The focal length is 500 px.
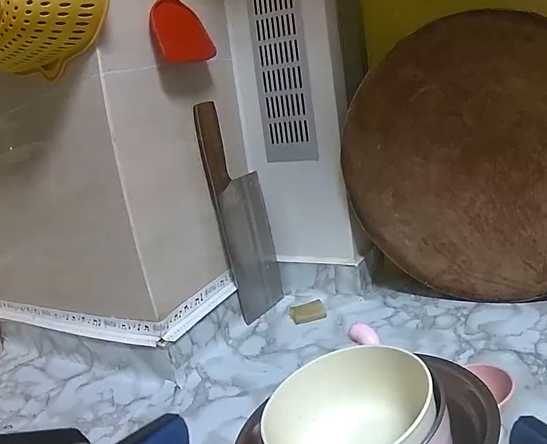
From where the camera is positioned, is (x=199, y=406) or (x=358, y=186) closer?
(x=199, y=406)

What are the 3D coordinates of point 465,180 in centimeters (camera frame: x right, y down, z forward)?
(23.4, -5.6, 58.2)

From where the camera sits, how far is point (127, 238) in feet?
1.792

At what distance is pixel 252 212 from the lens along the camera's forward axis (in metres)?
0.701

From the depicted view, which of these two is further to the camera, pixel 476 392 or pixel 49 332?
pixel 49 332

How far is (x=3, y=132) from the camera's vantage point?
2.004ft

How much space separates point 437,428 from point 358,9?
606 millimetres

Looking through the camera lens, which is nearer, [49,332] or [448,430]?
[448,430]

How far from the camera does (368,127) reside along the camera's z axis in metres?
0.609

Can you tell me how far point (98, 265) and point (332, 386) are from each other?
1.196 feet

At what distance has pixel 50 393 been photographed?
60.0 cm

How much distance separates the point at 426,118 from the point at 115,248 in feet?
1.303

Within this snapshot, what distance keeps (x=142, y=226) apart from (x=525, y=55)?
47.5 centimetres

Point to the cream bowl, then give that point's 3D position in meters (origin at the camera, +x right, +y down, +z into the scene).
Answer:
(348, 423), at (0.053, 0.145, 0.335)

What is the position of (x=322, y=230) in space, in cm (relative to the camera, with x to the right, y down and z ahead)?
(6.9, 1.1, 71.0)

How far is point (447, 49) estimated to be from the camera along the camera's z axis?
53.5cm

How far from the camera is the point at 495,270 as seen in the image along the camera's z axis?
60.6 cm

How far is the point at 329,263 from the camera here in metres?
0.709
